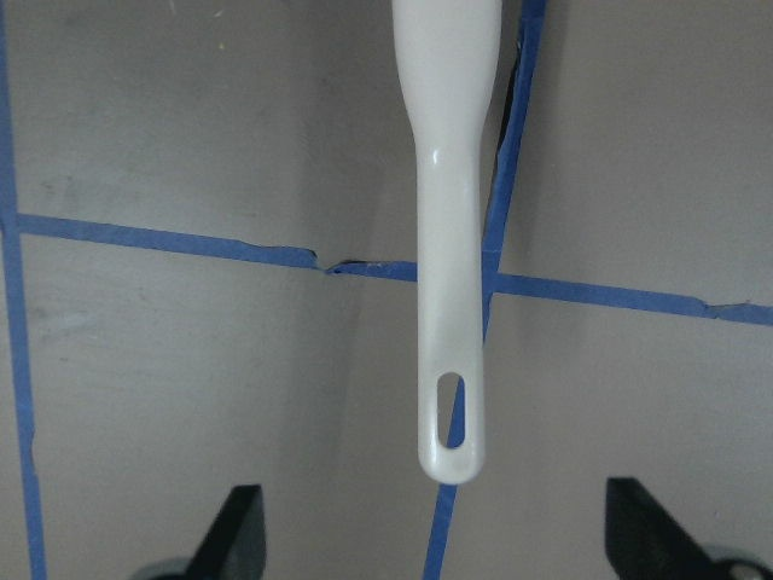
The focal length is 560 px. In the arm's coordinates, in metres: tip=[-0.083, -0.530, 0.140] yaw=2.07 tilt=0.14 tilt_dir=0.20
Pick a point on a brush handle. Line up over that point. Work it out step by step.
Brush handle: at (447, 39)
Spot straight below the gripper: (427, 419)
Gap right in the image: about 0.007 m
Gap up in the image: about 0.133 m
Image right, in the arm's axes = (cos(yaw), sin(yaw)) = (cos(2.07), sin(2.07)) = (-0.479, 0.878)
Image up, in the arm's axes = (-sin(yaw), cos(yaw)) = (-0.878, -0.479)
Move = gap right * image right + gap up * image up = 0.007 * (-0.479, 0.878) + 0.133 * (-0.878, -0.479) = (-0.120, -0.058) m
Target = tip + move = (-0.083, -0.530) + (-0.120, -0.058) = (-0.203, -0.588) m
Distance to move = sqrt((-0.120)^2 + (-0.058)^2) = 0.133 m
Already lined up (within 0.02 m)? 0.133 >= 0.02, so no
